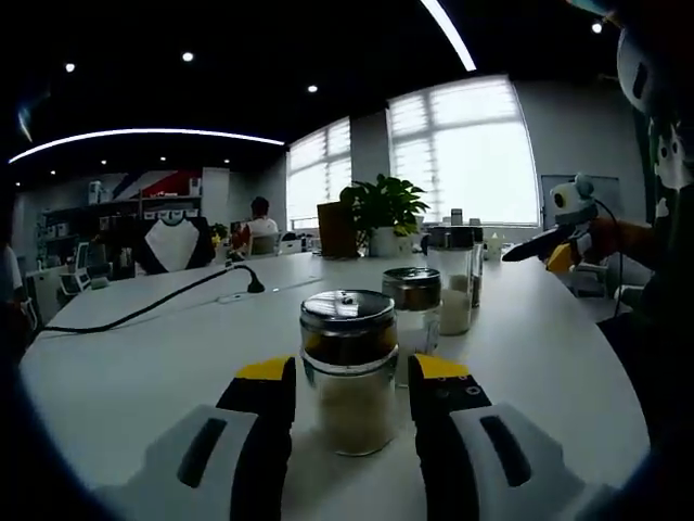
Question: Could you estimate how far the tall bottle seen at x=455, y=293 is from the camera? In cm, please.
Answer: The depth is 22.1 cm.

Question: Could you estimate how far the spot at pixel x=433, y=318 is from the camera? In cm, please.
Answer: The depth is 14.6 cm.

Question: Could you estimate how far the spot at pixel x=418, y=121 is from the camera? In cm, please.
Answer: The depth is 236.6 cm.

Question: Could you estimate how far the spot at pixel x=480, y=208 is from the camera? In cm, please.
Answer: The depth is 209.2 cm.

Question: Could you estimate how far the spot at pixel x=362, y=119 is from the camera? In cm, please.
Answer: The depth is 282.3 cm.

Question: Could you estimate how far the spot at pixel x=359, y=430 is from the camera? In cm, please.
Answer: The depth is 8.8 cm.

